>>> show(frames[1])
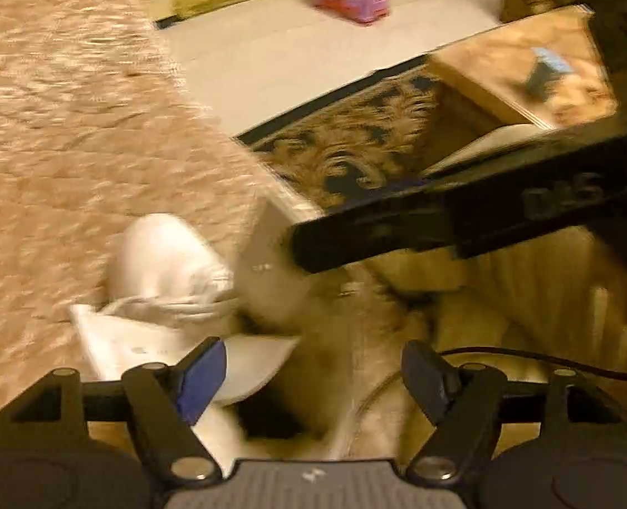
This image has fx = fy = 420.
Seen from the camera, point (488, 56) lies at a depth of 0.60m.
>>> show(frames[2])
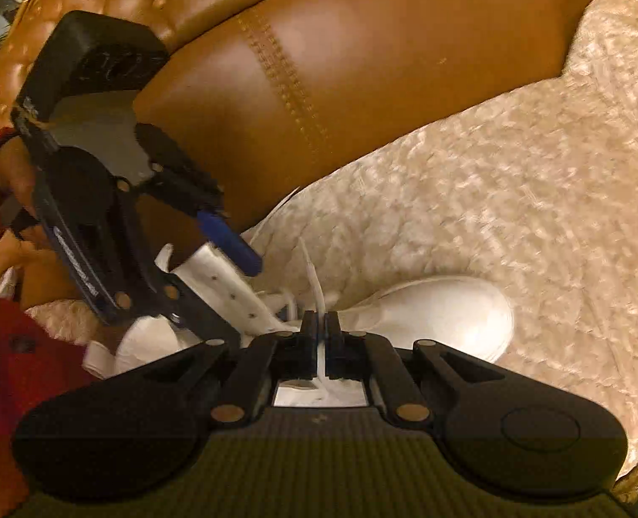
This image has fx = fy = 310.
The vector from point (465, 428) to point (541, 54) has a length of 0.59m.
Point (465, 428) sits 0.05m from the camera.
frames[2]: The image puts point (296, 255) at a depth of 0.41m.
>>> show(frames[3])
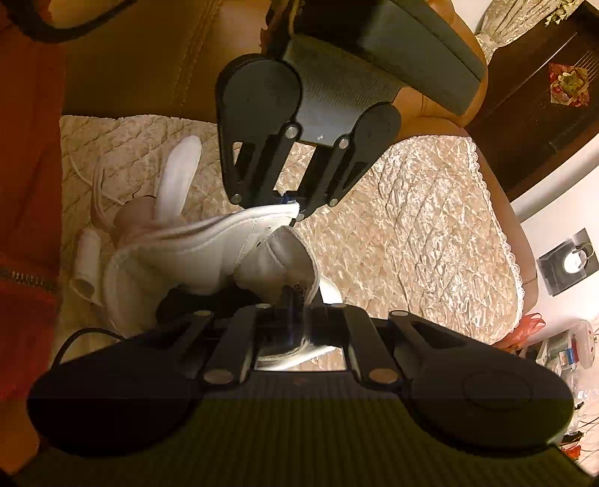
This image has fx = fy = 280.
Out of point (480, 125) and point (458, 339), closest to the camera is point (458, 339).
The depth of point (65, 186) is 0.28m.
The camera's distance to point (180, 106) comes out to 0.45m.
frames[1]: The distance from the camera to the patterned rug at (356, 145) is 1.14m.
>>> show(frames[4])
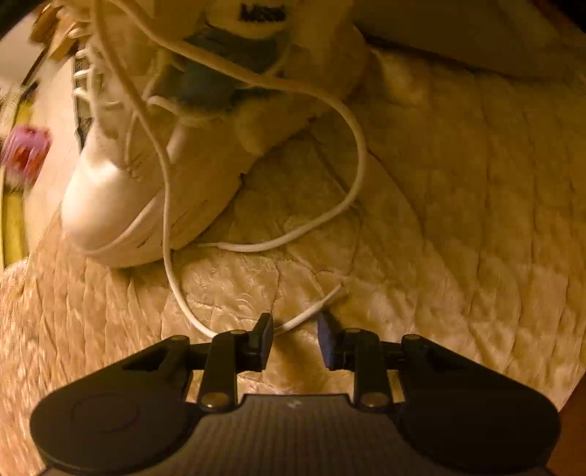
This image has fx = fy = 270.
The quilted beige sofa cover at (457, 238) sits 0.15m from the camera.
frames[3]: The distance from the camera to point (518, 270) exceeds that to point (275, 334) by 0.45m.
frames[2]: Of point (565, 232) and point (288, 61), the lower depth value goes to point (565, 232).
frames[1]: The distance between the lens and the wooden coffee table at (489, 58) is 0.59m.
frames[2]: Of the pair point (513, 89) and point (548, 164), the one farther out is point (513, 89).
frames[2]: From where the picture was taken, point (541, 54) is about 0.34m away.
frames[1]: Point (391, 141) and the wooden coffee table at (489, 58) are 0.58m apart.
